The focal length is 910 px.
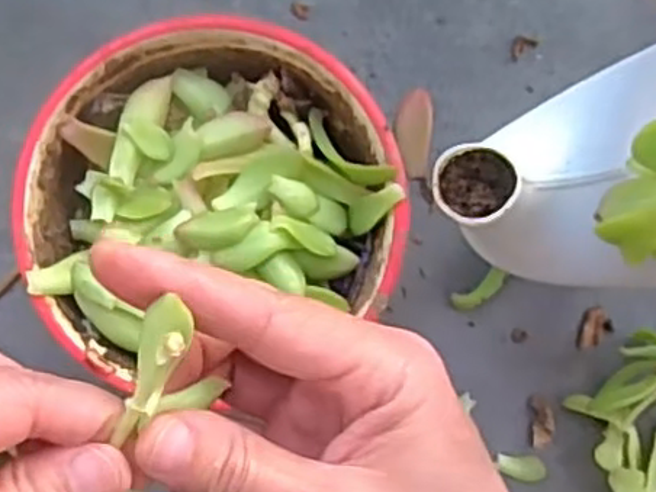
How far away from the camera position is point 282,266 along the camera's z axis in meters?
0.341

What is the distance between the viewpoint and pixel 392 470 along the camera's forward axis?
0.221 metres

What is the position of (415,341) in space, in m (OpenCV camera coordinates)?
(0.022, 0.025, 0.237)

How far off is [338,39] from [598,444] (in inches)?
8.40

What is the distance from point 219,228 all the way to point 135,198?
0.039 meters

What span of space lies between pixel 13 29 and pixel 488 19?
0.210 meters

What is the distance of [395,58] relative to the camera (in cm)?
41.7

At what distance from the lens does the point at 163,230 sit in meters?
0.337

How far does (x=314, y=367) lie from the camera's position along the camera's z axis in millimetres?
219

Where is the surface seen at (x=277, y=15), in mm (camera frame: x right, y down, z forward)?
(-24, -102, 411)

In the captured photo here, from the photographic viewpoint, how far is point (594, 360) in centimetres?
41.6

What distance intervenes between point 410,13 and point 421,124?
0.052 metres

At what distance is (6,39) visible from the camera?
1.297ft

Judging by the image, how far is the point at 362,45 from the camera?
41.6cm

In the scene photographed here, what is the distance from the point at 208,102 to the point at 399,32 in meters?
0.107

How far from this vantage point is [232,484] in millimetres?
219

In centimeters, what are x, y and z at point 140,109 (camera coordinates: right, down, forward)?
(-7.3, -5.2, 34.5)

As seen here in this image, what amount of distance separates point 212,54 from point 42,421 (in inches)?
7.38
